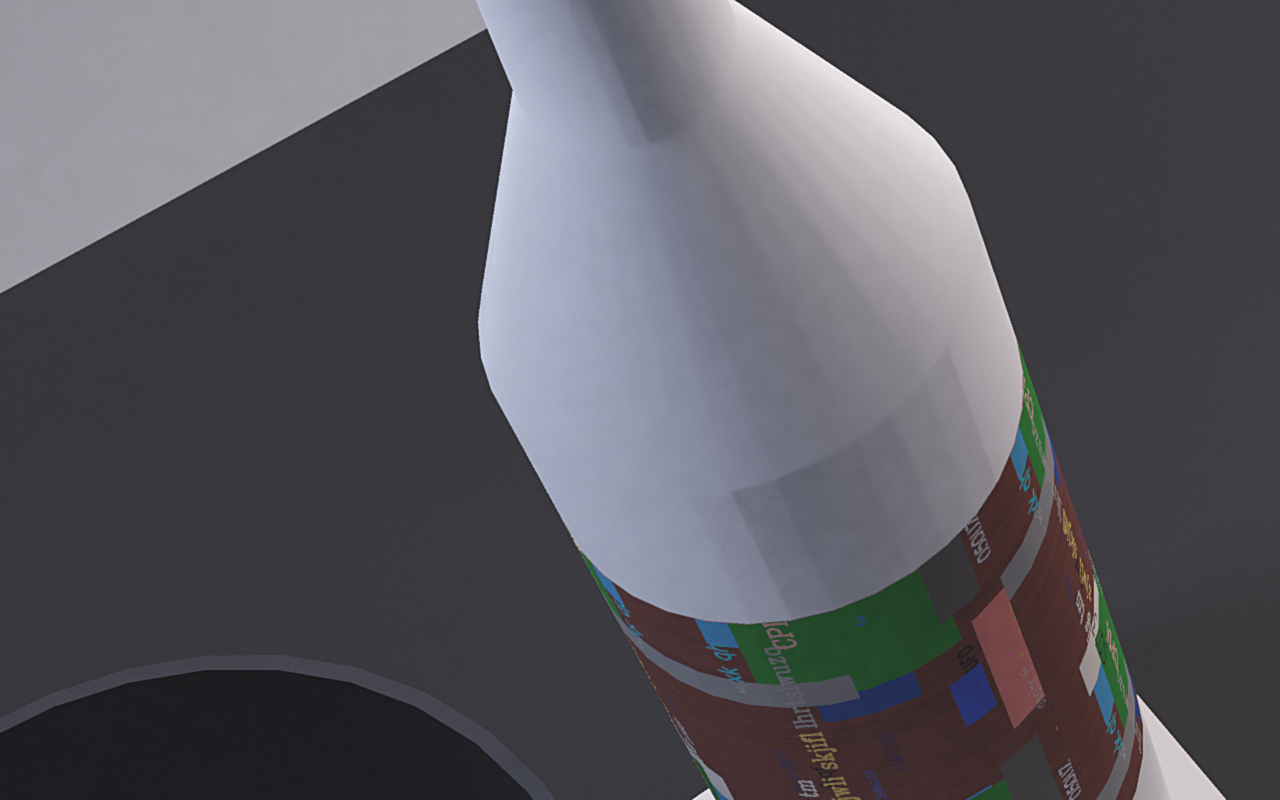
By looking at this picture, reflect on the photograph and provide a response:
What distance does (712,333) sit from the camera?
0.494 metres

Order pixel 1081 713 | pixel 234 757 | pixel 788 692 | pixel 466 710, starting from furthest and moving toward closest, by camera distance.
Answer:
pixel 466 710, pixel 234 757, pixel 1081 713, pixel 788 692

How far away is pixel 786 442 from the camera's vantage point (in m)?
0.504

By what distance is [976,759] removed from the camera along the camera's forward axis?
0.577 meters

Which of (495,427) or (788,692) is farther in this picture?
(495,427)

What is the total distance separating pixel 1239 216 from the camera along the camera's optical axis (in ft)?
2.447

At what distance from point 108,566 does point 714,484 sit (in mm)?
299

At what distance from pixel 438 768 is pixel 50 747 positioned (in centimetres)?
7.1

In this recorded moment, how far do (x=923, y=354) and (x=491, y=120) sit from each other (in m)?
0.326

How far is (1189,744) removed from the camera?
0.679 m

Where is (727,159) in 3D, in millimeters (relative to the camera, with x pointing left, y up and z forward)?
(-12, 32, 484)

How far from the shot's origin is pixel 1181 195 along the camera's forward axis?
753 millimetres

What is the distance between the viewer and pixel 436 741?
24.51 inches

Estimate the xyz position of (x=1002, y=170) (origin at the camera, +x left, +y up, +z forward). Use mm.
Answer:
(-78, 49, 770)

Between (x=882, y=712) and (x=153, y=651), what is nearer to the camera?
(x=882, y=712)

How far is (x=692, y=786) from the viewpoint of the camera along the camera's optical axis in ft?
2.311

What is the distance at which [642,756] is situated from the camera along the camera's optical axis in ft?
2.334

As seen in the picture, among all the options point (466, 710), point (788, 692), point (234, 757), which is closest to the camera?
point (788, 692)

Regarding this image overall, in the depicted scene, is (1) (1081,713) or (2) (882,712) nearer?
(2) (882,712)

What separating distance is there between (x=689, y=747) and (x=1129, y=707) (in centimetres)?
8.0

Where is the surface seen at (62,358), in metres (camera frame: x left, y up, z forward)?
(0.131, 0.009, 0.816)

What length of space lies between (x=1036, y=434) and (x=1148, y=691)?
0.480ft

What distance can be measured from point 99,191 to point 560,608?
1.479 metres
